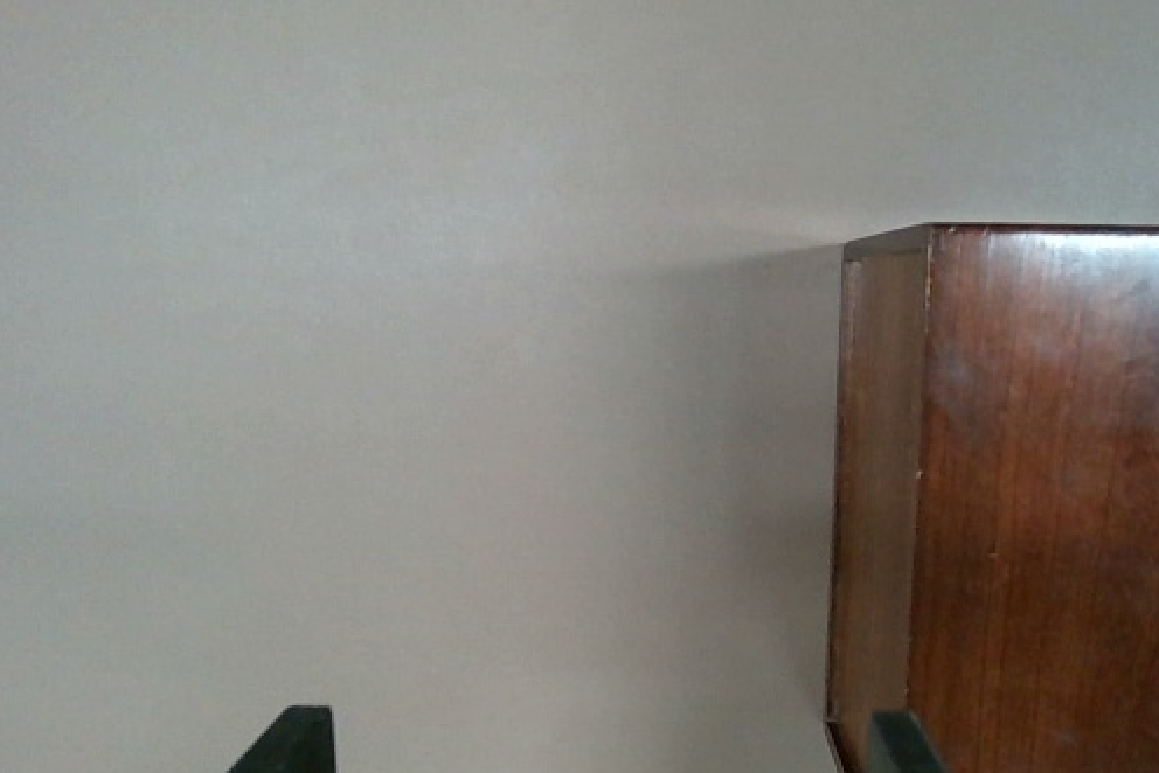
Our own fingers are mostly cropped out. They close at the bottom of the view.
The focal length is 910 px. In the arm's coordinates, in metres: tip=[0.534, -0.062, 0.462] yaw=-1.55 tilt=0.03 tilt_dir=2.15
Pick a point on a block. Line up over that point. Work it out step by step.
Block: at (1113, 545)
Where the gripper would land: (660, 436)
Gap right in the image ≈ 0.214 m
Gap up in the image ≈ -0.026 m
Image right, in the arm's axes = (cos(yaw), sin(yaw)) = (cos(-1.55), sin(-1.55)) = (0.021, -1.000)
Image up, in the arm's axes = (-sin(yaw), cos(yaw)) = (1.000, 0.021)
Move = gap right × image right + gap up × image up = 0.214 × (0.021, -1.000) + (-0.026) × (1.000, 0.021) = (-0.022, -0.215) m
Goal = tip + move = (0.534, -0.062) + (-0.022, -0.215) = (0.512, -0.277) m
Distance to move = √((-0.022)² + (-0.215)²) = 0.216 m
Lined up to begin with (within 0.02 m)? 0.216 ≥ 0.02, so no
